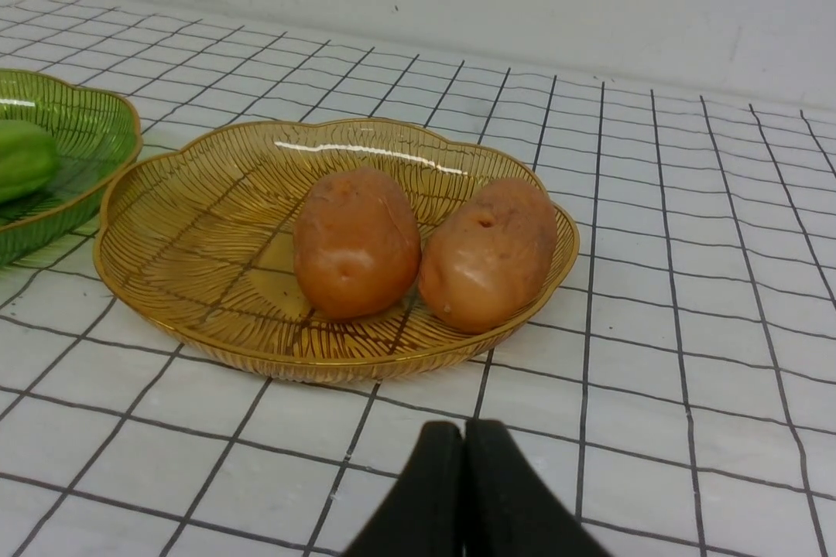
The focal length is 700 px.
**Question:** From the green plate at <90, 117> to the amber plate at <200, 206>: what is the 3D move in camera-relative left/right, up/down and forward/back? (Unit: inches) Use signs: + is right and up and forward.
**Answer:** [+3.7, -2.7, -2.3]

**Question:** For a robot that picked up the green plate at <90, 117>, which way would it carry it to reach the potato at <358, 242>, left or right in the frame?
**Answer:** right

**Question:** Is the potato supposed to come closer to the camera or go farther from the camera to get to the green plate at <90, 117>?
**Answer:** farther

**Question:** Within the camera frame, is the potato situated up or down from the green plate at <90, 117>?
**Answer:** down

**Question:** Is the potato broader than 3.4 inches? (Y/N)
**Answer:** N

